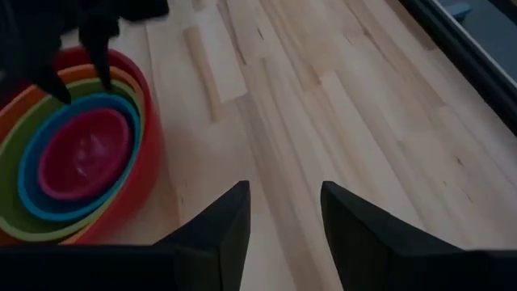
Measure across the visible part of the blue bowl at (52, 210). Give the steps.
True size ≈ 15.5 cm
Edges: (27, 209), (132, 105)
Size in the image = sqrt((132 - 27)^2 + (209 - 105)^2) = 148 px
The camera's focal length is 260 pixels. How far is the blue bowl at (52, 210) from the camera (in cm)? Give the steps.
Depth = focal length * true size / size in the image = 260 * 15.5 / 148 = 27.2 cm
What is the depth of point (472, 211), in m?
0.255
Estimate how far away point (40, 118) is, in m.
0.326
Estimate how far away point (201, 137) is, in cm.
36.1
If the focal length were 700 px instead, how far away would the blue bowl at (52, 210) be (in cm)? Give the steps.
Depth = focal length * true size / size in the image = 700 * 15.5 / 148 = 73.3 cm
